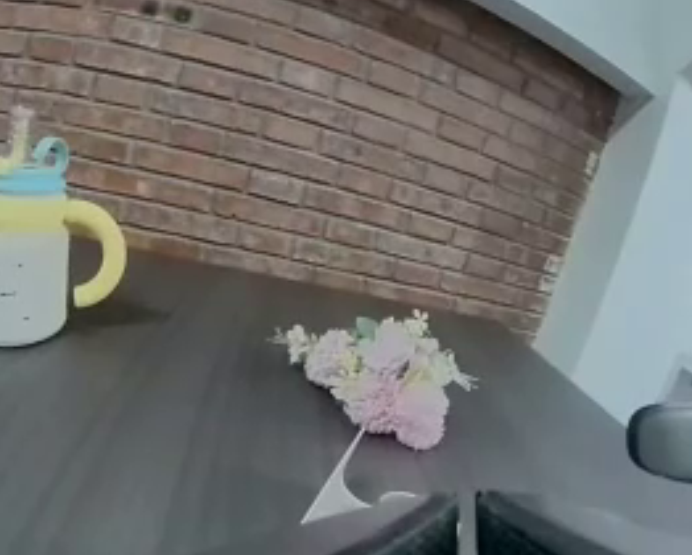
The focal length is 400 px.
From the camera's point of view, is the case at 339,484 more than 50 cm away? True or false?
False

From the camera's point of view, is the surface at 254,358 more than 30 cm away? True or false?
True

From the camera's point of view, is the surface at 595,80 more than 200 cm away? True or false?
False

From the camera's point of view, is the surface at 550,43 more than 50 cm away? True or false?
True

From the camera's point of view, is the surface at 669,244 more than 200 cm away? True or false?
False

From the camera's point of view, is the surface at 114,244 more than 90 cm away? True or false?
False

